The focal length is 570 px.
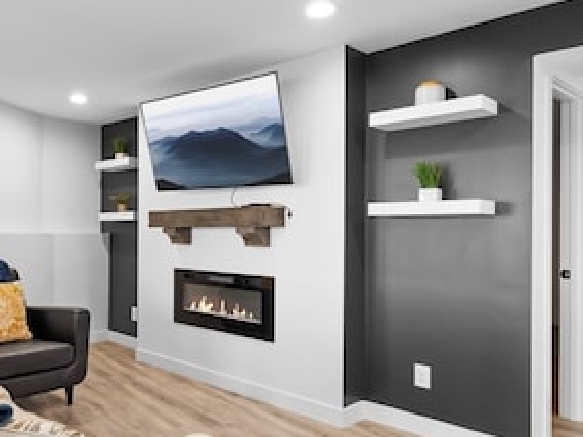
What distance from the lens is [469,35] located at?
351 cm

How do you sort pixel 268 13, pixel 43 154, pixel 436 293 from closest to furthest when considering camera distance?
pixel 268 13
pixel 436 293
pixel 43 154

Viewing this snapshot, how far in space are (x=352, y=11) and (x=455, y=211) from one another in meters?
1.19

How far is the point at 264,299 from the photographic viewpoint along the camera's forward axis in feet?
13.1

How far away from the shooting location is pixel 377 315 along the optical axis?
12.5ft

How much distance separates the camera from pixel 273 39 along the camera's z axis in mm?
3458

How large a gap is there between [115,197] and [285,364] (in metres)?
2.59

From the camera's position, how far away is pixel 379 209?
3.66 meters

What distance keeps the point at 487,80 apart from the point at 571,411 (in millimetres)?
2158

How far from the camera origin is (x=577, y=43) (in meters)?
3.21

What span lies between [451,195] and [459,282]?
1.63 ft

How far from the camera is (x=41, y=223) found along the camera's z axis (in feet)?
16.6

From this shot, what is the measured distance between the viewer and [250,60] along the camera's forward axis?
151 inches

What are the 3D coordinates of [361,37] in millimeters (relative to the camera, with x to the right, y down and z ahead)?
(359, -1049, 3536)

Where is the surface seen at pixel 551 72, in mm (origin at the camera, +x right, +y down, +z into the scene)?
(1295, -763, 3453)

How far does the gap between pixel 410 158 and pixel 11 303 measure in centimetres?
272

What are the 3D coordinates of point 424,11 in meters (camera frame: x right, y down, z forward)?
(0.63, -1.06, 3.20)

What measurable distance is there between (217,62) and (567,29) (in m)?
1.90

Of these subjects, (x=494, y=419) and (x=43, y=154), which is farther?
(x=43, y=154)

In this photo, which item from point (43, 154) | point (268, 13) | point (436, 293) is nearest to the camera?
point (268, 13)

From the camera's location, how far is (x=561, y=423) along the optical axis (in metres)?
3.99

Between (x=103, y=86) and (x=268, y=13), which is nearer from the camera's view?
(x=268, y=13)

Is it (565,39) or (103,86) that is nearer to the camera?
(565,39)
